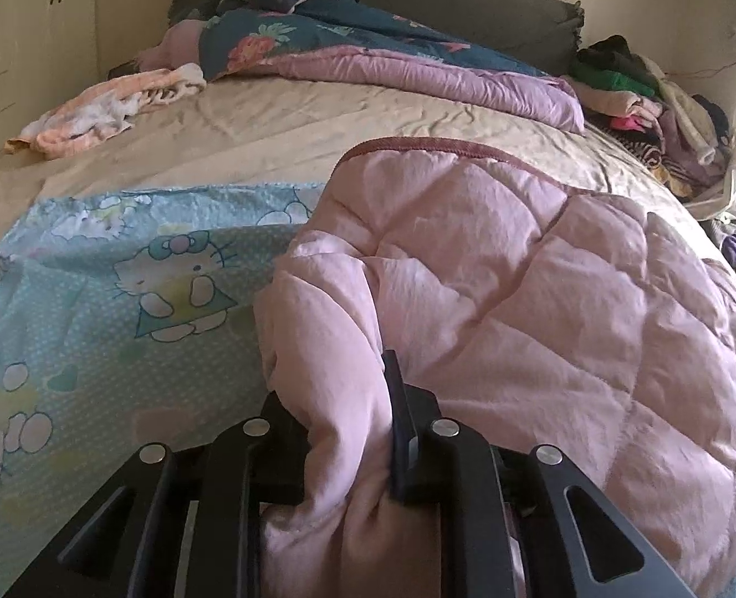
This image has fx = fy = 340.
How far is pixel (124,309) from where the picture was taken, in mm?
191 mm
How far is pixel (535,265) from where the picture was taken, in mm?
145 mm
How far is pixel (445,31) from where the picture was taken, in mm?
1185 mm
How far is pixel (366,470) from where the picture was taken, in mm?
75 mm
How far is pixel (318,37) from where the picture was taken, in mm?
718 mm
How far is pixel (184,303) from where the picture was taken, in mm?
206 mm
